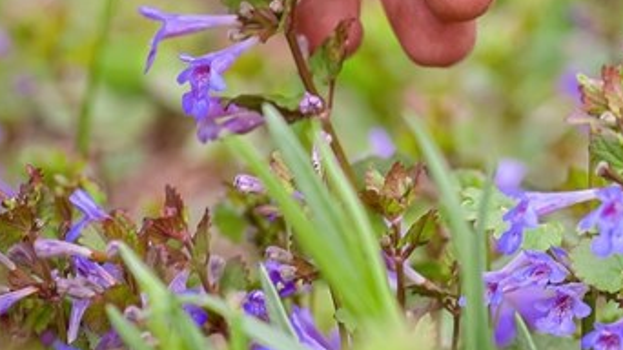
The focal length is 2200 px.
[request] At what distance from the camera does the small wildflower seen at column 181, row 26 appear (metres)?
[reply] 0.379
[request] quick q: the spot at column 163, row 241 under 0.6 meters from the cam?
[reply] yes
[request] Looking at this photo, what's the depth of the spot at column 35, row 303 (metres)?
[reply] 0.358
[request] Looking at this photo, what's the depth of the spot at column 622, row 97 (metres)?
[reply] 0.348
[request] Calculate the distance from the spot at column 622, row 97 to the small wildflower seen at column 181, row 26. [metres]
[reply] 0.082
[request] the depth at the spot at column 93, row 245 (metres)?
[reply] 0.357
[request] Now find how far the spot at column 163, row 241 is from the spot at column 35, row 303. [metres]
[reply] 0.024
